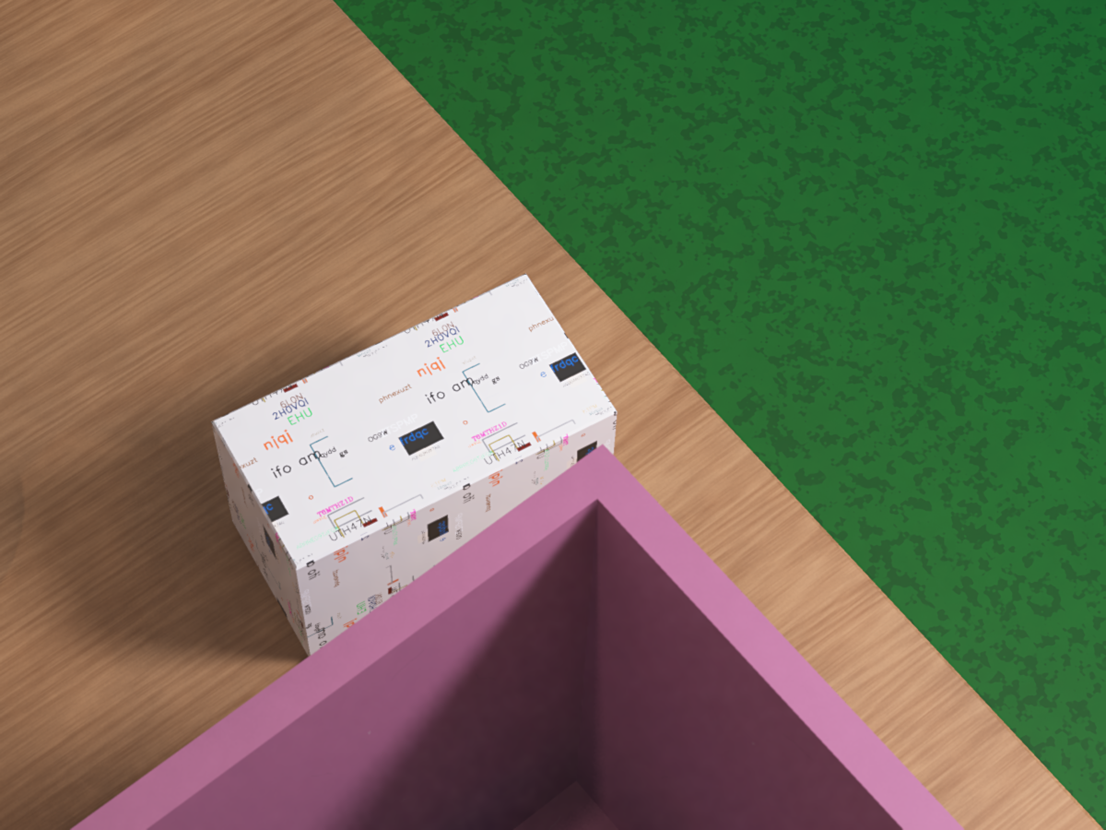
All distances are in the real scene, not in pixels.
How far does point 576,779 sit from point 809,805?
0.196 m

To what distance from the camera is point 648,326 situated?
68.69 inches

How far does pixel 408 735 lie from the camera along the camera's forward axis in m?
0.705

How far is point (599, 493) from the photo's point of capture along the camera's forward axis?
0.670 m

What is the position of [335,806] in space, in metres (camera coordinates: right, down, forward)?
(-0.062, 0.112, 0.707)

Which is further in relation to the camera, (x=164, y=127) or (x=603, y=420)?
(x=164, y=127)

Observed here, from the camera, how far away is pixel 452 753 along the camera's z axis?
74.5 centimetres

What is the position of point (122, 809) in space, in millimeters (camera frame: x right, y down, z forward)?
(-109, 100, 624)

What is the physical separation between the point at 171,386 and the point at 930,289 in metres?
0.930

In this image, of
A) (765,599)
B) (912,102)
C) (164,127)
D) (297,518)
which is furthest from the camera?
(912,102)

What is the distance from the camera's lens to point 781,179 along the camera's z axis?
1.807m

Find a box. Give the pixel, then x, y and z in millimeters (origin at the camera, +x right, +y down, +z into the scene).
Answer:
(405, 454), at (-50, 13, 835)

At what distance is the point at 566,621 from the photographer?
727mm

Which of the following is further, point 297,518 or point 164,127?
point 164,127

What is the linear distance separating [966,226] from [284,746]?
1.224 metres

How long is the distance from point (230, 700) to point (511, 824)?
0.111 meters

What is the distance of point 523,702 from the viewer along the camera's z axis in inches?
29.74

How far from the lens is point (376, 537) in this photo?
0.826 metres
